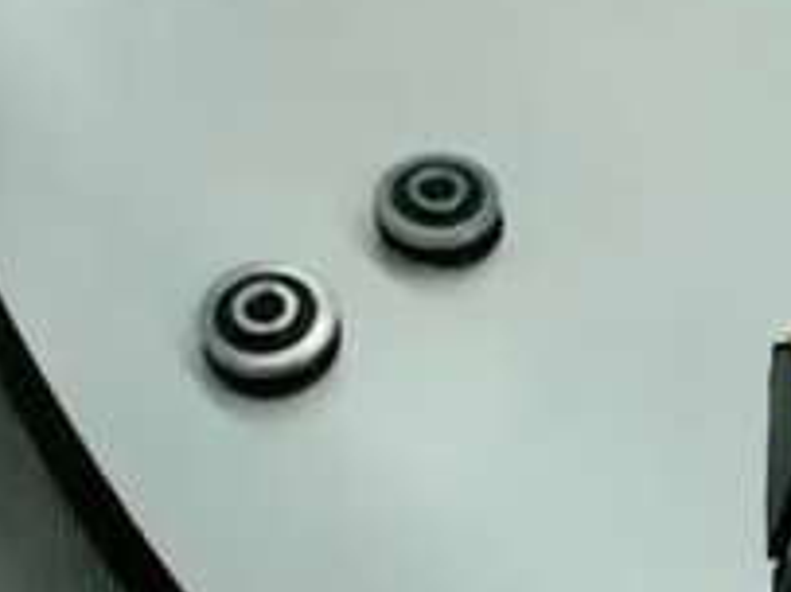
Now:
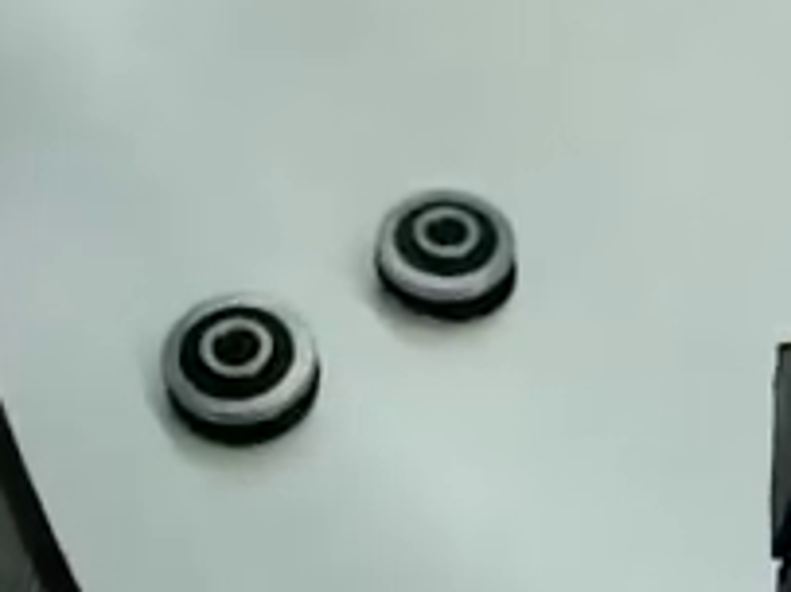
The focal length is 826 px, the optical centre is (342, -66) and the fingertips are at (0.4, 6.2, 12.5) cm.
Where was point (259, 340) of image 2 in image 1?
[284, 300]
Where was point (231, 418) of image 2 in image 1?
[265, 372]
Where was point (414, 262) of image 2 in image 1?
[411, 218]
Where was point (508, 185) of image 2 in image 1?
[487, 144]
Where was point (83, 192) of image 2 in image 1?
[95, 185]
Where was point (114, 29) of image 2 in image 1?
[91, 36]
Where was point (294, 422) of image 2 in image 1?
[321, 372]
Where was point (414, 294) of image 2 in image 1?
[413, 245]
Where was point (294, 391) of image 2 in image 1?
[320, 344]
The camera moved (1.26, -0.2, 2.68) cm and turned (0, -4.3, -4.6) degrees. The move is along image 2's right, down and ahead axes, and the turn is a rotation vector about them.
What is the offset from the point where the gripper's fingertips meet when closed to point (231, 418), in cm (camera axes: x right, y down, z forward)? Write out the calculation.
In image 1: (265, 372)
Lens distortion: noticeable, but triangulation still works here
With the camera's turn undone = (265, 372) rotated by (0, 4.3, 4.6) degrees = (293, 364)
Disparity in x = 293 - 231 = 62 px
Pixels from centre = 293 - 342 = -49 px
Depth = (focal length · move right - pixels from centre · move ahead) / disparity = (826 · 1.26 - (-49) · 2.68) / 62 = (1040.76 - (-131.32)) / 62 = 1172.08 / 62 = 18.9 cm
Right of the camera ≈ -2.9 cm
Down from the camera ≈ 12.7 cm
From the fingertips = (right, down, depth) - fingertips = (-2.9, 12.7, 18.9) - (0.4, 6.2, 12.5) = (-3.3, 6.5, 6.4) cm
Is that point where the fingertips would close? no
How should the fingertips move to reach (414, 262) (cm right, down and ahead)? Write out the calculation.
In image 1: (411, 218)
Lens distortion: too large to triangulate
Depth ≈ 22.6 cm
Right of the camera ≈ 2.1 cm
Down from the camera ≈ 9.6 cm
From the fingertips = (right, down, depth) - fingertips = (2.1, 9.6, 22.6) - (0.4, 6.2, 12.5) = (1.7, 3.4, 10.1) cm
Is that point where the fingertips would close? no
